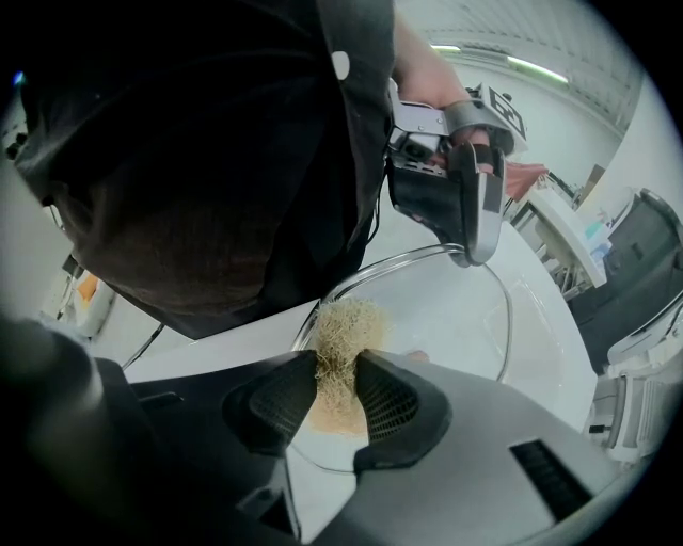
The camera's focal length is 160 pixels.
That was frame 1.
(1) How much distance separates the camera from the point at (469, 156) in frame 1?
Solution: 97 mm
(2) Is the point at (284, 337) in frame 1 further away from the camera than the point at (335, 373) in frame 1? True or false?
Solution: True
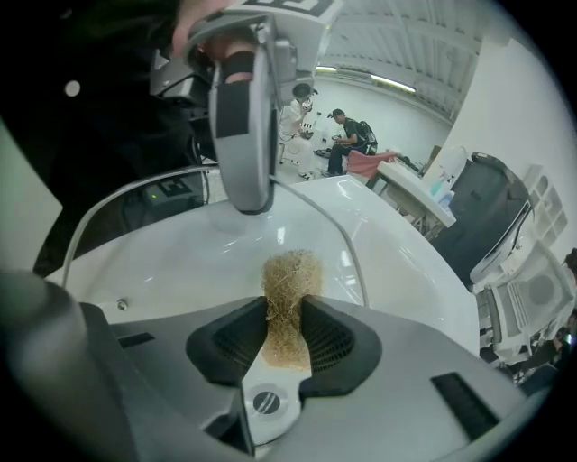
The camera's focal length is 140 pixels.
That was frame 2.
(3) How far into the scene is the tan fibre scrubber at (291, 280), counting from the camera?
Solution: 98 mm
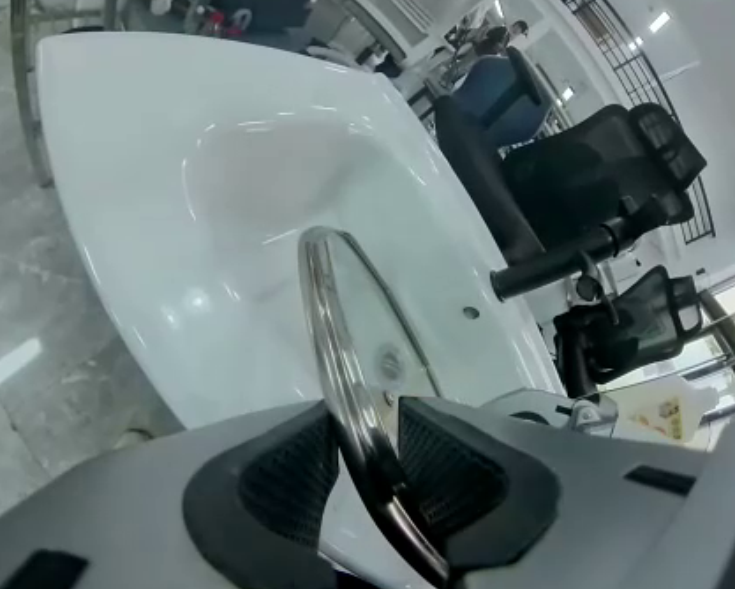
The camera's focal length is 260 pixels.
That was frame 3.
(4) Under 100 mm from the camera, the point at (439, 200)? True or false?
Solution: False
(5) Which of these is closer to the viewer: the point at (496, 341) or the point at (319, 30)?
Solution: The point at (496, 341)
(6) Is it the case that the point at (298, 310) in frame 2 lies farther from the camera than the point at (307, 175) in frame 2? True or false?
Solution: False
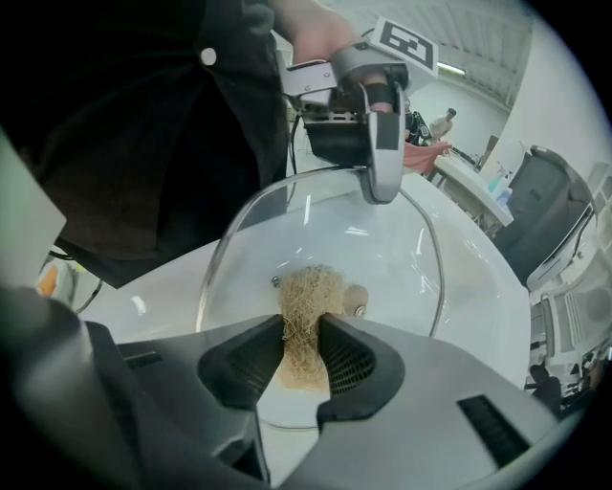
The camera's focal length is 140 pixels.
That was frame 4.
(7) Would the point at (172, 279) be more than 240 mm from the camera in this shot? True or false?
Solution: False
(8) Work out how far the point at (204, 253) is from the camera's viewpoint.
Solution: 117 mm
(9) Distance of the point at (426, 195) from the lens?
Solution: 236 mm
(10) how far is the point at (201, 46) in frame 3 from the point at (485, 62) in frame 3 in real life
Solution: 1313 mm
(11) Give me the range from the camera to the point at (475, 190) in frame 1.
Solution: 99 mm
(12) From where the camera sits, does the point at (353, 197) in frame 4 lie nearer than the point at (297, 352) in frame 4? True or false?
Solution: False
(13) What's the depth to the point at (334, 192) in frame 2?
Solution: 227 mm
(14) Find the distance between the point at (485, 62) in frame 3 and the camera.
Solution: 878 mm
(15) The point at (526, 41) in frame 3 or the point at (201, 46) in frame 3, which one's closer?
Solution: The point at (201, 46) in frame 3
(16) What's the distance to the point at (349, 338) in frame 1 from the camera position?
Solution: 96 mm
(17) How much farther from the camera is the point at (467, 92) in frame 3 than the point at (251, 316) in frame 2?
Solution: 875 mm
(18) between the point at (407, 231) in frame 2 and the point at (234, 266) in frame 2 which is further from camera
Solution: The point at (407, 231) in frame 2
